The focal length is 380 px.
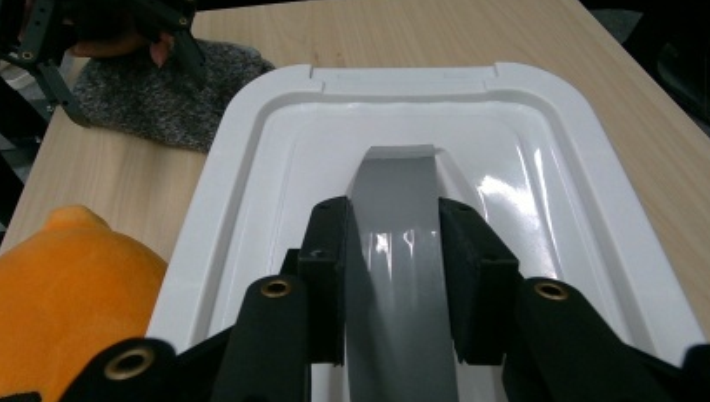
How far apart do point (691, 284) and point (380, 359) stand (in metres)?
0.300

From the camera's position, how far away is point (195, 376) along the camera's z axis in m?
0.063

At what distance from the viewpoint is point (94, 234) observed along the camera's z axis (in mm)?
184

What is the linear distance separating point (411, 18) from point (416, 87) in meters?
0.318

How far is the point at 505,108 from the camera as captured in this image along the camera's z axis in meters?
0.183

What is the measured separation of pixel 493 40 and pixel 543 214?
13.54 inches

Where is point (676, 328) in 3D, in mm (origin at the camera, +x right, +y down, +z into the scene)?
(81, 32, 95)

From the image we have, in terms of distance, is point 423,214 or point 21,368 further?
point 21,368

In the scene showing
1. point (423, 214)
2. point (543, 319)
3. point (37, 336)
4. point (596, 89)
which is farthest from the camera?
point (596, 89)

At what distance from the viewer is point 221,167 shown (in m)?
0.151

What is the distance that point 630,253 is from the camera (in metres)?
0.116

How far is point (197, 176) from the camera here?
32.1 cm

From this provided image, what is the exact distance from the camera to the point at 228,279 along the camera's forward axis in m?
0.121

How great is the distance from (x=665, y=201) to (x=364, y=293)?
335 mm

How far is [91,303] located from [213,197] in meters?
0.075

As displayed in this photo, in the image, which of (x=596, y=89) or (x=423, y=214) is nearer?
(x=423, y=214)

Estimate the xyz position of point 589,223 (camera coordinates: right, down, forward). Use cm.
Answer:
(8.6, 0.8, 13.9)

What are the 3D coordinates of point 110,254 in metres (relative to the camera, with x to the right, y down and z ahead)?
(-0.114, 0.025, 0.175)

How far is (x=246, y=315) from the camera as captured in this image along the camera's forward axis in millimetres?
61

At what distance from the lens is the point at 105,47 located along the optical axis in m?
0.317

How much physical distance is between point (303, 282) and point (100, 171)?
0.332m

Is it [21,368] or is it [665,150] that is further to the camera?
[665,150]

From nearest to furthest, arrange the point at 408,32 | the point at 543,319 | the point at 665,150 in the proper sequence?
the point at 543,319, the point at 665,150, the point at 408,32
